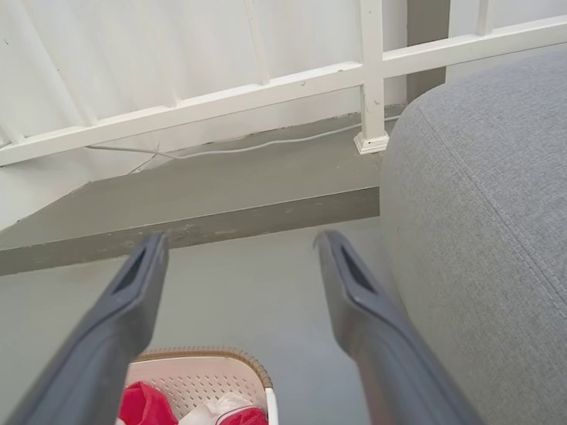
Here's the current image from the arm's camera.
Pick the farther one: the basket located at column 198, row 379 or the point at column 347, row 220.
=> The point at column 347, row 220 is the farther one.
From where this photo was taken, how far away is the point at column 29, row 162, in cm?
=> I'd say 82.8 centimeters.
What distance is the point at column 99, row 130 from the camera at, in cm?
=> 75.0 centimeters, roughly.
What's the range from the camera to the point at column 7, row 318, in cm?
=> Roughly 69.5 centimeters.
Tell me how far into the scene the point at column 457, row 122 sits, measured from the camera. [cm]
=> Roughly 36.8 centimeters from the viewpoint.
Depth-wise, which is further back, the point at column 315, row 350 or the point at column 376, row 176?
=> Probably the point at column 376, row 176.
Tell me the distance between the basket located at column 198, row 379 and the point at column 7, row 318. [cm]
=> Estimated: 52.3 centimeters.
